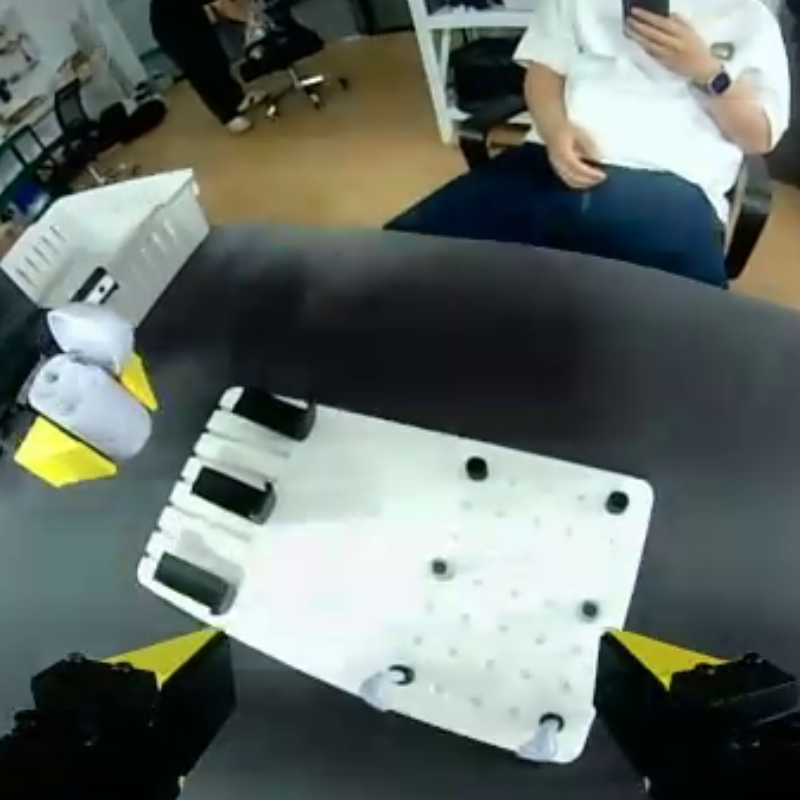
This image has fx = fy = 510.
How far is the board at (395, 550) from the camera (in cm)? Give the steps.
Physical size ≈ 15.6 cm
Edge pixels: (351, 691), (432, 432)
Size in pixels = √((432 - 351)² + (691 - 432)²) = 271 px
Depth = focal length × physical size / size in pixels = 510 × 15.6 / 271 = 29.4 cm
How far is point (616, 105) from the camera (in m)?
0.667
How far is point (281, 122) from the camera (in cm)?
216.0
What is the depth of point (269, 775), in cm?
23.7
